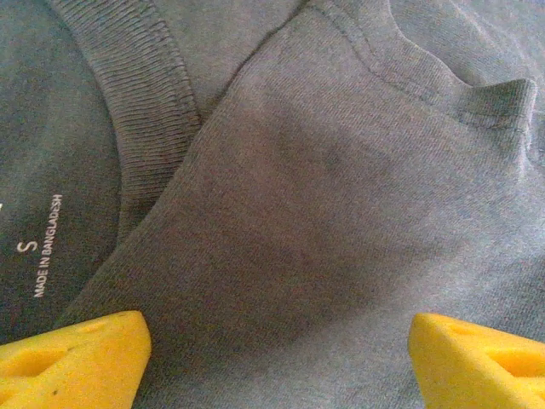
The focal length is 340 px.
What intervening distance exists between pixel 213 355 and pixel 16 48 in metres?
0.098

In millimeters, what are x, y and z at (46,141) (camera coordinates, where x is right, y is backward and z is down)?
(-60, -89, -17)

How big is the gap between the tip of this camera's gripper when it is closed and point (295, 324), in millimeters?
10

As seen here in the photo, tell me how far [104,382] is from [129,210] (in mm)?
43

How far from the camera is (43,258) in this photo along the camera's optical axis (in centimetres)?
8.7

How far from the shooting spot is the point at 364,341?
10.6cm

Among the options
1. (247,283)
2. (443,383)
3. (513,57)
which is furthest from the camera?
(513,57)

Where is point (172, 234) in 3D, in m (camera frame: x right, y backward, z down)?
(-0.027, -0.094, 0.008)

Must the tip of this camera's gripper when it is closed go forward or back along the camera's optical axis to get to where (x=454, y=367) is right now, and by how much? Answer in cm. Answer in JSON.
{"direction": "back", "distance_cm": 2.1}

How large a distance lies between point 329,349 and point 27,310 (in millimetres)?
84

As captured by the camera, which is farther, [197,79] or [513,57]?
[513,57]

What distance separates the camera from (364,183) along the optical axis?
11.2 cm

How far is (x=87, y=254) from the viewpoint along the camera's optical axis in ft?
0.299

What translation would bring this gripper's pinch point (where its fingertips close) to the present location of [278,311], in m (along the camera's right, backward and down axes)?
(0.001, -0.007, -0.003)

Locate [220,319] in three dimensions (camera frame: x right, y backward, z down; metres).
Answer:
(-0.014, -0.096, 0.032)

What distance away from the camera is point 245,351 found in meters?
0.097

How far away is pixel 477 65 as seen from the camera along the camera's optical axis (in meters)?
0.151

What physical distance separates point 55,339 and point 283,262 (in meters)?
0.061

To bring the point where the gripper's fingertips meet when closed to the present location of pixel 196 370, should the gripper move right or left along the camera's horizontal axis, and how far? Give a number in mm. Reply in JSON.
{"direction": "left", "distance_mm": 22}

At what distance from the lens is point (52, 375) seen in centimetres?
6.1

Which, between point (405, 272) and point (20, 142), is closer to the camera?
point (20, 142)

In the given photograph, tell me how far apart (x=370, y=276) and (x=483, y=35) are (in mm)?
130

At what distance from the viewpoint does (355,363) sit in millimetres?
105

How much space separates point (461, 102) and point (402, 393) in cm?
10.4

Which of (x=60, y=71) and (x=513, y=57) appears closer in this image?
(x=60, y=71)

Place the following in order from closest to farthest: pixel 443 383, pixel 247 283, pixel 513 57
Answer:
pixel 443 383
pixel 247 283
pixel 513 57

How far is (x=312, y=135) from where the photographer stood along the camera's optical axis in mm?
108
